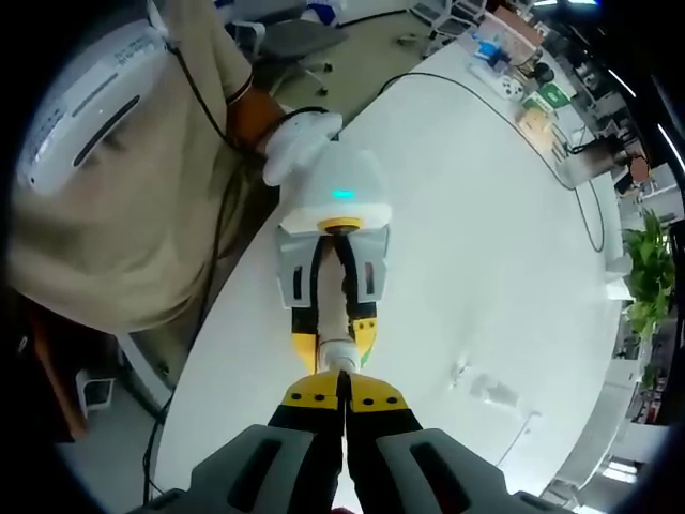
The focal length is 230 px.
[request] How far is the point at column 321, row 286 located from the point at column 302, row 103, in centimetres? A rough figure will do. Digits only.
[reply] 130
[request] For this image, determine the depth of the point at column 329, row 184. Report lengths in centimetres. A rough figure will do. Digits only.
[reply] 11
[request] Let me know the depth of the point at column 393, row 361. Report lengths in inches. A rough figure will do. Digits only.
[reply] 9
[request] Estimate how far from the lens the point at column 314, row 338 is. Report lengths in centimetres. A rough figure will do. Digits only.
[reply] 18
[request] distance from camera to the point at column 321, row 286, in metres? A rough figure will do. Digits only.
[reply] 0.23
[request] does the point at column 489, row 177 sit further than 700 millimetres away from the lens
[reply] Nope.
